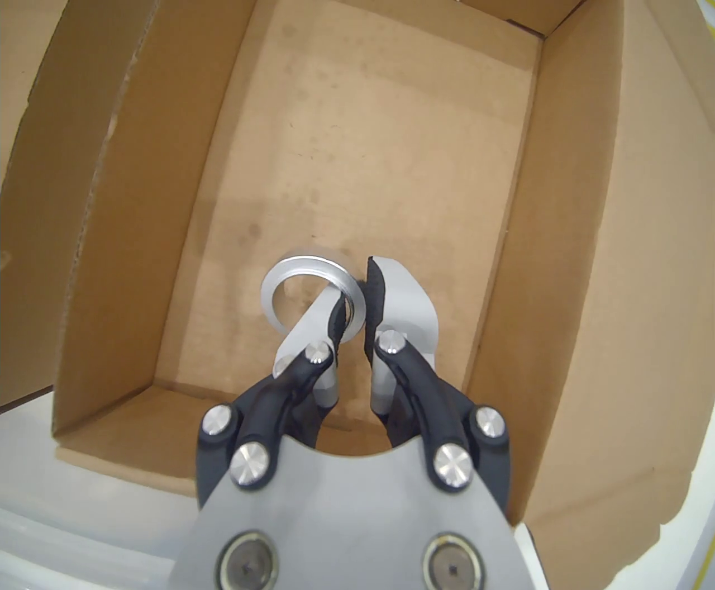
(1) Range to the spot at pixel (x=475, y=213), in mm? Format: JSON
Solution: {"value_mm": 179}
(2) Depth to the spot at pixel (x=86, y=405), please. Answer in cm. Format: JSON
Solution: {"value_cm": 11.2}
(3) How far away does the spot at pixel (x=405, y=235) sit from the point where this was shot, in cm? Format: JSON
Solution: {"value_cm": 17.5}
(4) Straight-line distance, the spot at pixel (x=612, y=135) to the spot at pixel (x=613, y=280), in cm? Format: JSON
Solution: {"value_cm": 7.1}
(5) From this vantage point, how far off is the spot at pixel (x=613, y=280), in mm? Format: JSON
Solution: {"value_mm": 123}
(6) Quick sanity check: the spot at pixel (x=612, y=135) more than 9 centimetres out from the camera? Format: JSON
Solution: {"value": true}
